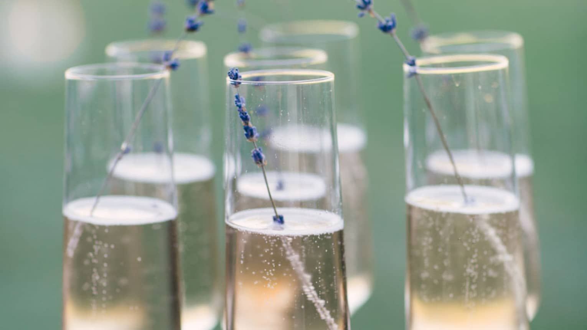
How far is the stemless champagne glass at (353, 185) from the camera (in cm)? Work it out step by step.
Edges: (268, 23), (360, 308)
True size ≈ 17.0 cm
Size in pixels = sqrt((360 - 268)^2 + (308 - 23)^2) = 299 px
Focal length ≈ 1740 px
Distance from the camera = focal length * true size / size in pixels = 1740 * 17.0 / 299 = 98.9 cm
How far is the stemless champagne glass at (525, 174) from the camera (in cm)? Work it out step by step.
Edges: (425, 37), (536, 313)
True size ≈ 16.7 cm
Size in pixels = sqrt((536 - 425)^2 + (313 - 37)^2) = 297 px
Distance from the camera = focal length * true size / size in pixels = 1740 * 16.7 / 297 = 97.8 cm
